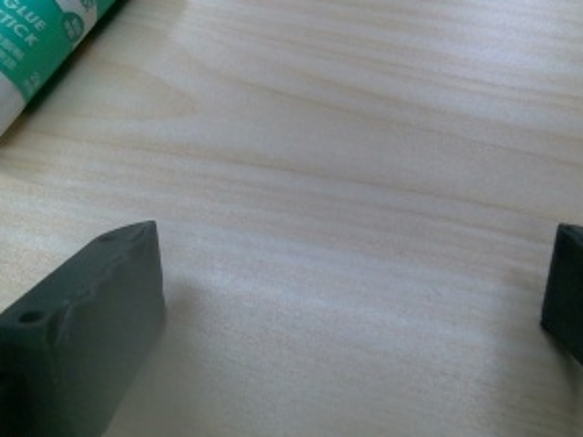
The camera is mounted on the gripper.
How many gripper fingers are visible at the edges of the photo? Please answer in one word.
Two

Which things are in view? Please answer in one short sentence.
A green and white glue stick, a pale wooden surface and two dark gripper fingers are in view.

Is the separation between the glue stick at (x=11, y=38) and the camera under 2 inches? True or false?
False.

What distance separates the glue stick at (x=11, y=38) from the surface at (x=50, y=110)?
0.8 inches.

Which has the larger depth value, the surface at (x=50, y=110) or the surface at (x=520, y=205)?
The surface at (x=50, y=110).

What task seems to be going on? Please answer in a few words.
Possibly approaching a glue stick with an open gripper.

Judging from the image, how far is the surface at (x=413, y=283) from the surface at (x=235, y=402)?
1.8 inches.

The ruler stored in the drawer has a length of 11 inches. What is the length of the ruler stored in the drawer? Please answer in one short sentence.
The ruler stored in the drawer is 11 inches long.

